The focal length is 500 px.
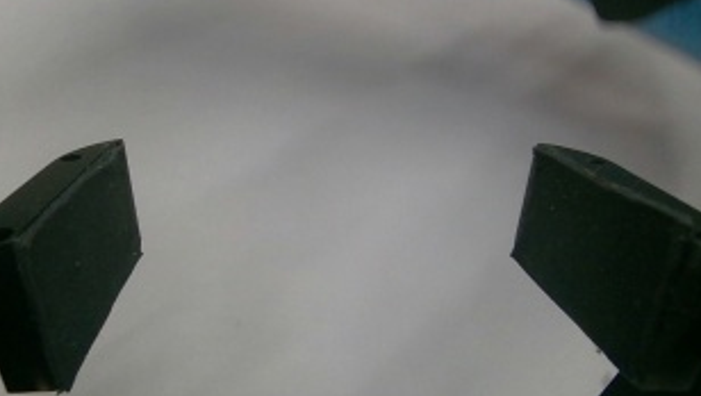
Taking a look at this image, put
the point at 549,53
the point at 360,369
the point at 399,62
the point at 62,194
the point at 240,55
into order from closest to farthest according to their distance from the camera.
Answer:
the point at 62,194 → the point at 360,369 → the point at 240,55 → the point at 399,62 → the point at 549,53

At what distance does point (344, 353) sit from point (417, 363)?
0.027 metres

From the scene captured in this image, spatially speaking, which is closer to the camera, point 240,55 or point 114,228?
point 114,228

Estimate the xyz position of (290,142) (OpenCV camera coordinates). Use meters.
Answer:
(-0.023, -0.021, 0.188)

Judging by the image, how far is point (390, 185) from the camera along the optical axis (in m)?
0.199

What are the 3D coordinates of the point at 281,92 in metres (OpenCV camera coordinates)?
(-0.028, -0.042, 0.195)

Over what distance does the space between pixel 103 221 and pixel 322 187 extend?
107 mm

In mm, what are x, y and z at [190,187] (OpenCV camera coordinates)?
(-55, -4, 165)

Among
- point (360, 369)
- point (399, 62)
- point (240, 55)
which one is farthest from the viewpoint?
point (399, 62)

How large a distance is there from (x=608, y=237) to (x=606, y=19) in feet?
0.377

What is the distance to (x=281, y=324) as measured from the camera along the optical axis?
158 millimetres

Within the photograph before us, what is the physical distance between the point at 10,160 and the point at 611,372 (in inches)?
9.19

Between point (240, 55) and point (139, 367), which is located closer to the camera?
point (139, 367)

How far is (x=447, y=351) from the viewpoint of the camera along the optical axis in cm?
17.9

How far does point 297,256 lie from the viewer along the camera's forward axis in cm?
17.1

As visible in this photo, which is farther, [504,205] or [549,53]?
[549,53]

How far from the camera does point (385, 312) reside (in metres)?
0.176

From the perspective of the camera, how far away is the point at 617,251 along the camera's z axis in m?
0.082

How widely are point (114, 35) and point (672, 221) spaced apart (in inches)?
7.03

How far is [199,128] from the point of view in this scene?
175mm

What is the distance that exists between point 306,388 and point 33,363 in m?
0.098

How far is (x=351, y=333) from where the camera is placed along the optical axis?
167mm

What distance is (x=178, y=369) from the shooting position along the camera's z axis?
5.51 inches
